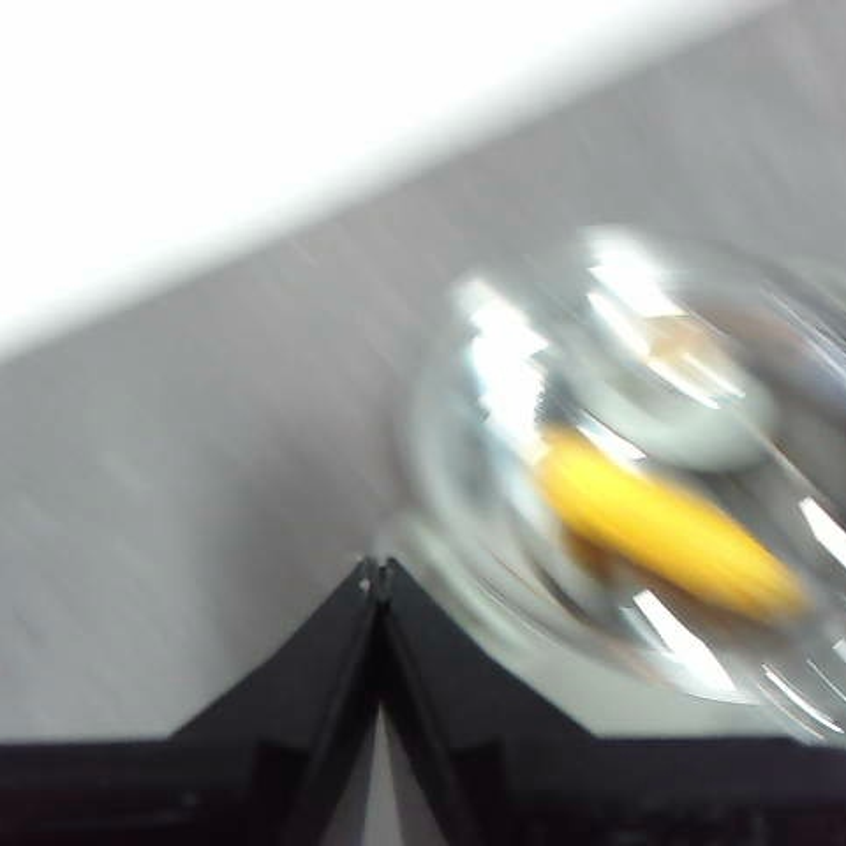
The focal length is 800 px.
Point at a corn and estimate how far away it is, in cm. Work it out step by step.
Position in the image: (660, 524)
Opposite edges: (537, 463), (803, 601)
Size in the image = √((803 − 537)² + (601 − 463)²) = 300 px
Physical size ≈ 15.5 cm
Depth = focal length × physical size ÷ size in the image = 800 × 15.5 ÷ 300 = 41.3 cm
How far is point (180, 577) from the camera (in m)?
0.534
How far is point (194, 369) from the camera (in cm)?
65.3
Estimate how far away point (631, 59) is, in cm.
80.3
